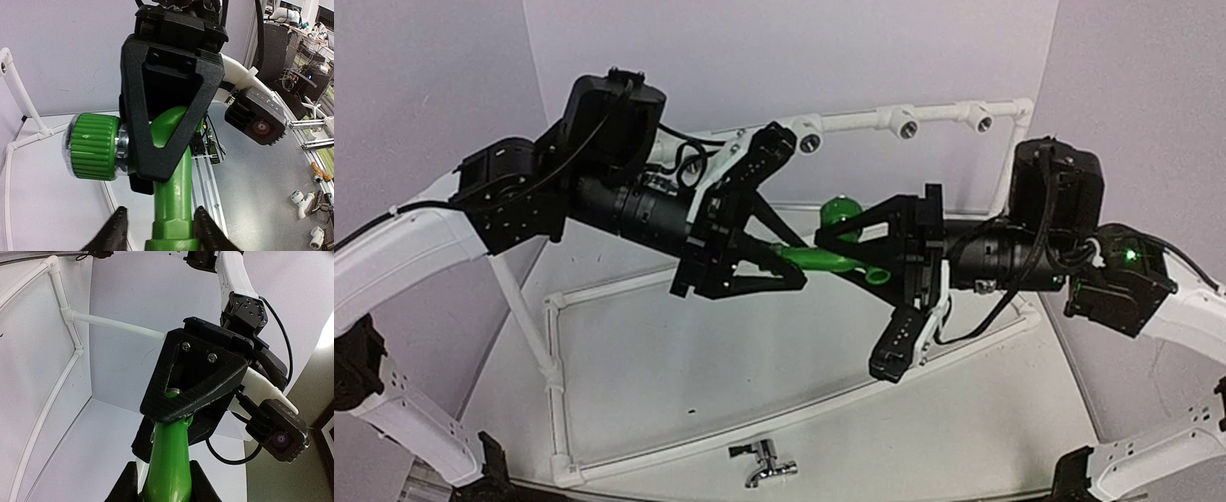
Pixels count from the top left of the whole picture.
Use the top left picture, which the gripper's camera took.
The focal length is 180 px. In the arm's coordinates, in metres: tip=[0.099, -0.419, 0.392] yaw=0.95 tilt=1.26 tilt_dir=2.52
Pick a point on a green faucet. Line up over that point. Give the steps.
Green faucet: pixel (177, 209)
Going straight down, the gripper lands at: (162, 212)
Gap right in the image: about 0.007 m
Gap up in the image: about -0.006 m
Image right, in the arm's axes = (cos(yaw), sin(yaw)) = (cos(0.95), sin(0.95)) = (0.582, 0.813)
Image up, in the arm's axes = (-sin(yaw), cos(yaw)) = (-0.813, 0.582)
Move = gap right * image right + gap up * image up = 0.007 * (0.582, 0.813) + (-0.006) * (-0.813, 0.582) = (0.009, 0.002) m
Target = tip + move = (0.099, -0.419) + (0.009, 0.002) = (0.108, -0.417) m
Length of the move = sqrt(0.009^2 + 0.002^2) = 0.009 m
Lined up before moving (within 0.02 m)? 0.009 < 0.02, so yes
